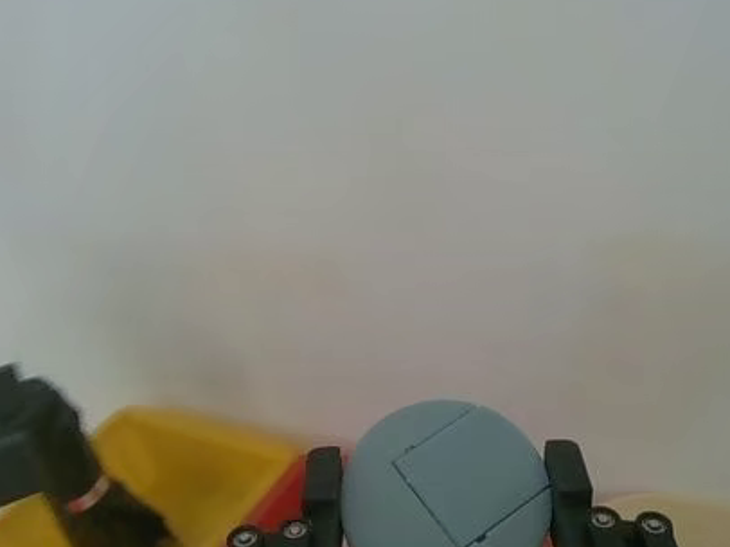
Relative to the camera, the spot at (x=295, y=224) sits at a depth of 15in.
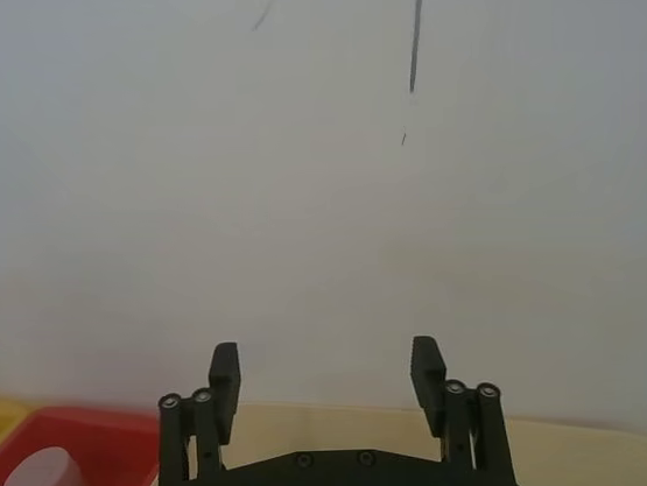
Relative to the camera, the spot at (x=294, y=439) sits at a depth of 15in.
